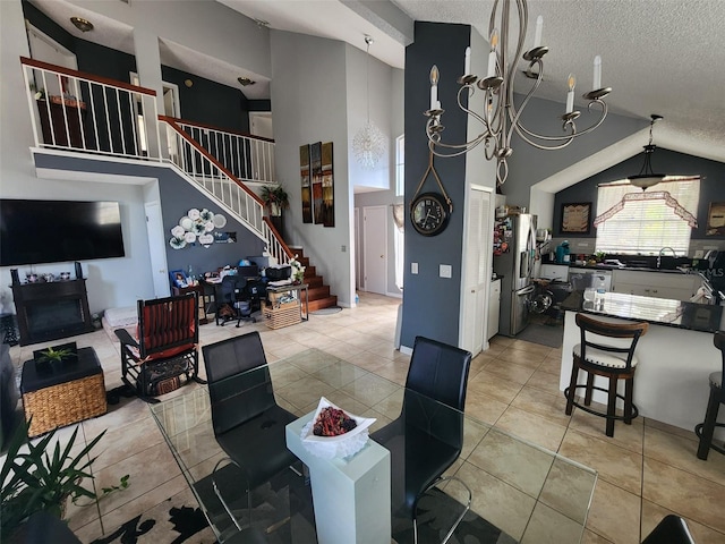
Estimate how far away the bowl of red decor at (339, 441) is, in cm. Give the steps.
Edges: (309, 422), (365, 445)
Physical size ≈ 23.8 cm
Apparent size = √((365 - 309)² + (445 - 422)²) = 61 px
Focal length ≈ 320 px
Distance from the camera = focal length · physical size / apparent size = 320 · 23.8 / 61 = 124.9 cm
